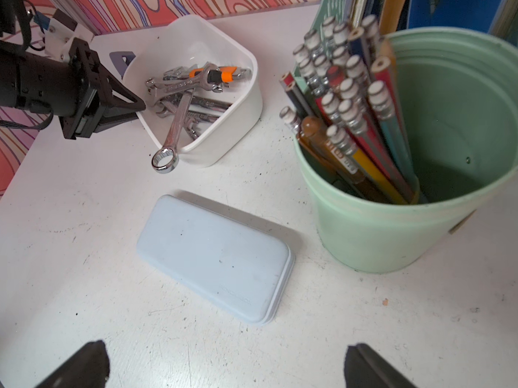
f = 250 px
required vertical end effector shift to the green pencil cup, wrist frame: Up by 8.7 centimetres.
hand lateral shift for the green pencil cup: Right by 13.4 centimetres.
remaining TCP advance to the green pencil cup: 9.4 centimetres.
